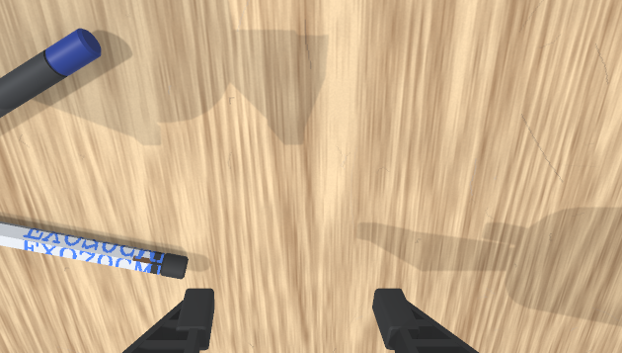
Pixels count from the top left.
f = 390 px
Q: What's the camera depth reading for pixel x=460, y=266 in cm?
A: 19
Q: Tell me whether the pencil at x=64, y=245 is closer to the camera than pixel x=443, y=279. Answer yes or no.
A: Yes
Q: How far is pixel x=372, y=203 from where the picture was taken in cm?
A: 17
